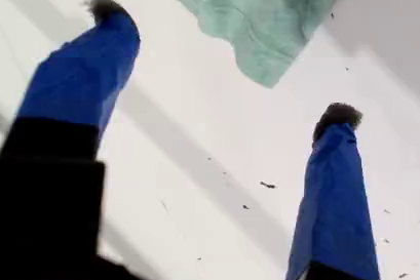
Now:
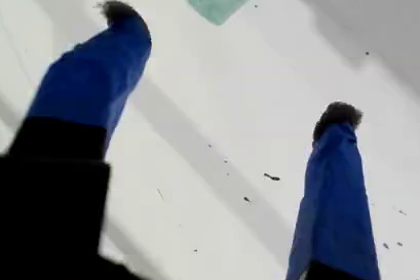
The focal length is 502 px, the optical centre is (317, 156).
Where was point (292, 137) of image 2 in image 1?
[286, 147]
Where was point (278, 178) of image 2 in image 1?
[274, 186]
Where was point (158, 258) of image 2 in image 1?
[161, 270]
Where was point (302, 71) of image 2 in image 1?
[293, 86]
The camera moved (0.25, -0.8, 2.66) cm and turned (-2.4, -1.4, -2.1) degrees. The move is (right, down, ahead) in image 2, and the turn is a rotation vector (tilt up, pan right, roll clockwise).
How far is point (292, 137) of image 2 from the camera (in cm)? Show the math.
Same point in image 1: (286, 147)
Lens distortion: small
Corrected for the turn = (286, 147) rotated by (2.4, 1.4, 2.1) degrees = (299, 125)
Parallax in y = 125 - 137 = -12 px
Pixels from centre = 125 - 156 = -31 px
Depth = (focal length · move down - pixels from centre · move ahead) / parallax = (502 · (-0.8) - (-31) · 2.66) / (-12) = (-401.6 - (-82.46)) / (-12) = -319.14 / (-12) = 26.6 cm
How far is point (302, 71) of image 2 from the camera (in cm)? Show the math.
Same point in image 1: (293, 86)
Lens distortion: small
Corrected for the turn = (293, 86) rotated by (2.4, 1.4, 2.1) degrees = (308, 64)
Parallax in y = 64 - 71 = -7 px, too small to triangulate
Depth by eye ≈ 23.6 cm
